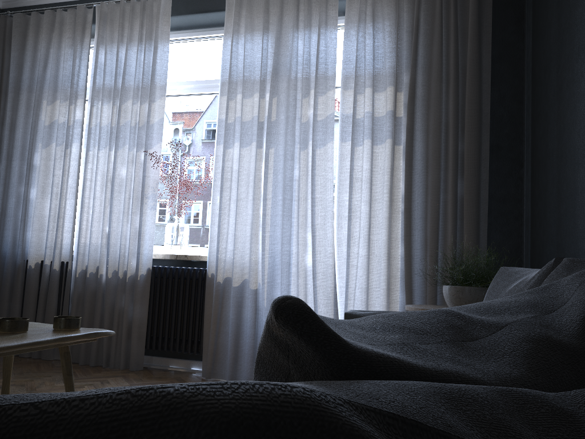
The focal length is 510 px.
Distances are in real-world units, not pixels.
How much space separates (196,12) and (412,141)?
2038mm

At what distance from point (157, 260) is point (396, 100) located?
207cm

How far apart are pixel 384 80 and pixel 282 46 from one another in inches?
30.6

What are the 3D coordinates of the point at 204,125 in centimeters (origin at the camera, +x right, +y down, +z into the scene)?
(-71, -82, 408)

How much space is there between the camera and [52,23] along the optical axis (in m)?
4.12

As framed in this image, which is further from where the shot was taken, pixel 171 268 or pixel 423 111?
pixel 171 268

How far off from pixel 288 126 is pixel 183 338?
1630 millimetres

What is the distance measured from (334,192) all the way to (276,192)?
52 centimetres

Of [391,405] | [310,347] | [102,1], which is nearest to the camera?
[391,405]

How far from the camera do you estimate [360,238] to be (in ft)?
10.7

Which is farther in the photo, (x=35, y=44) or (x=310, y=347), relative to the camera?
(x=35, y=44)

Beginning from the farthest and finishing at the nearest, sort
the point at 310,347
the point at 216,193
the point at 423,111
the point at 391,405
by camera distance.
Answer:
the point at 216,193 > the point at 423,111 > the point at 310,347 > the point at 391,405

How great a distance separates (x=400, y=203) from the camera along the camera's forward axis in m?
3.17

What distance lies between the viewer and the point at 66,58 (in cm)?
404

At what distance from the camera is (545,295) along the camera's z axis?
652 mm

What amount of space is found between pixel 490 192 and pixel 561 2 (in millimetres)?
1210

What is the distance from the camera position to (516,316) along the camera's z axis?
57 cm

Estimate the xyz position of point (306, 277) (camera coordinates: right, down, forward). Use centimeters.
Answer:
(9, 32, 329)

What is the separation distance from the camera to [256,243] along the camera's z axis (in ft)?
11.1

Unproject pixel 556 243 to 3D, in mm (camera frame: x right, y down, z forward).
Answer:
(1219, 75, 2342)

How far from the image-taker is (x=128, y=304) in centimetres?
362

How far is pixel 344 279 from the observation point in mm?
3257

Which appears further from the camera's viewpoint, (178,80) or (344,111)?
(178,80)
